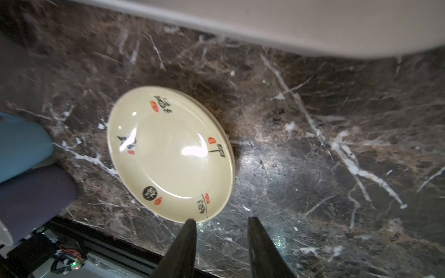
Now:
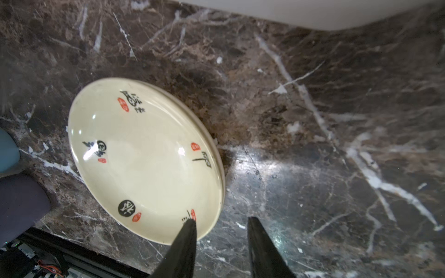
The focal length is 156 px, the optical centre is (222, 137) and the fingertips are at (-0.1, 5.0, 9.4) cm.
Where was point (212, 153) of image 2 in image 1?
[226, 145]
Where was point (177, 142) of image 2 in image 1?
[197, 137]
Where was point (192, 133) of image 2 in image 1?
[211, 129]
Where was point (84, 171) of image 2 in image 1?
[117, 160]
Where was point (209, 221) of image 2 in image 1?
[219, 205]
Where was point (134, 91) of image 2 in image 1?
[165, 96]
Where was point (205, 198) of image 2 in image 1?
[217, 183]
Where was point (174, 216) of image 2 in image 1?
[190, 199]
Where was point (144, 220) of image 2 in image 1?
[164, 203]
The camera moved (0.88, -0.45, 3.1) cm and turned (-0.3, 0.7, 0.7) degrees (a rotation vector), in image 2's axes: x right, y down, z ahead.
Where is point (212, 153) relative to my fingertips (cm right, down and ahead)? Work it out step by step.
Match in image 1: (226, 145)
Lens distortion: small
Corrected for the turn = (226, 145) rotated by (0.3, -0.7, -0.7) degrees = (224, 144)
Parallax in x = 224 − 212 = 12 px
Pixels from centre = 224 − 222 = 2 px
Depth = (focal length × move right − pixels from centre × move ahead) ÷ parallax = (156 × 0.88 − 2 × 3.1) ÷ 12 = (137.28 − 6.2) ÷ 12 = 131.08 ÷ 12 = 10.9 cm
Right of the camera = (x − centre x) × depth ÷ focal length = (212 − 222) × 10.9 ÷ 156 = -0.7 cm
Down from the camera = (y − centre y) × depth ÷ focal length = (153 − 137) × 10.9 ÷ 156 = 1.1 cm
Offset = (right, down, depth) − fingertips = (-0.7, 1.1, 10.9) − (-0.1, 5.0, 9.4) = (-0.6, -3.9, 1.5) cm
Between the fingers? no
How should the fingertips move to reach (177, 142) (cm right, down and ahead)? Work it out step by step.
Match in image 1: (197, 137)
Lens distortion: small
Corrected for the turn = (197, 137) rotated by (0.3, -0.7, -0.7) degrees = (195, 137)
Parallax in x = 195 − 177 = 18 px
Pixels from centre = 195 − 222 = -27 px
Depth = (focal length × move right − pixels from centre × move ahead) ÷ parallax = (156 × 0.88 − (-27) × 3.1) ÷ 18 = (137.28 − (-83.7)) ÷ 18 = 220.98 ÷ 18 = 12.3 cm
Right of the camera = (x − centre x) × depth ÷ focal length = (177 − 222) × 12.3 ÷ 156 = -3.5 cm
Down from the camera = (y − centre y) × depth ÷ focal length = (142 − 137) × 12.3 ÷ 156 = 0.4 cm
Offset = (right, down, depth) − fingertips = (-3.5, 0.4, 12.3) − (-0.1, 5.0, 9.4) = (-3.4, -4.6, 2.9) cm
Between the fingers? no
